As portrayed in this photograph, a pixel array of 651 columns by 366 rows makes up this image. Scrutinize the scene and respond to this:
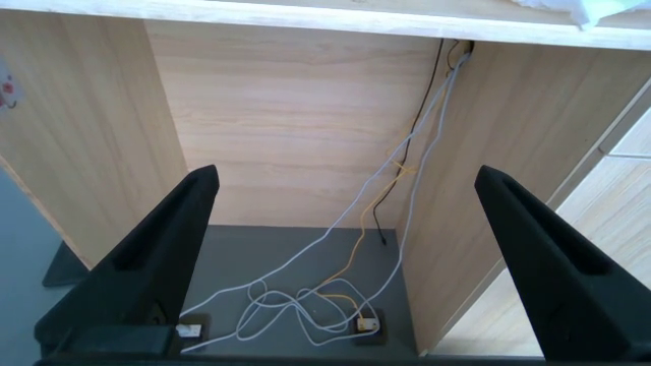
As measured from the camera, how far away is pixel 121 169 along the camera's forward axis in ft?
2.40

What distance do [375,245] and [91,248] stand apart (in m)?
0.88

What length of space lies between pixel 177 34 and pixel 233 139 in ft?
1.02

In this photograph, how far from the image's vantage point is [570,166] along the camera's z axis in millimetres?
494

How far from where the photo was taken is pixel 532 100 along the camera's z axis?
575mm

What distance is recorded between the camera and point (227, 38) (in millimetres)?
796

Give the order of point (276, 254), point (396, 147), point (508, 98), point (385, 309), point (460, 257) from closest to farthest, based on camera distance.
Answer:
1. point (508, 98)
2. point (460, 257)
3. point (396, 147)
4. point (385, 309)
5. point (276, 254)

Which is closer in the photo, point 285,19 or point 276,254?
point 285,19

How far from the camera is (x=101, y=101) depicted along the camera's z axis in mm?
649

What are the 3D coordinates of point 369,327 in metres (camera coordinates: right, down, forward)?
(0.137, 0.413, 1.085)

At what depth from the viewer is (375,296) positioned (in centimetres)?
114.6

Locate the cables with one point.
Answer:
(336,295)

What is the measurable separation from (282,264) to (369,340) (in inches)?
14.70

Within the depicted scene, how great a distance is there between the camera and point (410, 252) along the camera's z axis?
1141 mm

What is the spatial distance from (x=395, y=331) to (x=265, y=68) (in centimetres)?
85.6

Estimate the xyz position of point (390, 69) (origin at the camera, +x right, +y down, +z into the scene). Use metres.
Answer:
(0.160, -0.312, 0.859)

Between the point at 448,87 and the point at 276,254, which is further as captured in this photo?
the point at 276,254

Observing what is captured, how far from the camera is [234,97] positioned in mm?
907
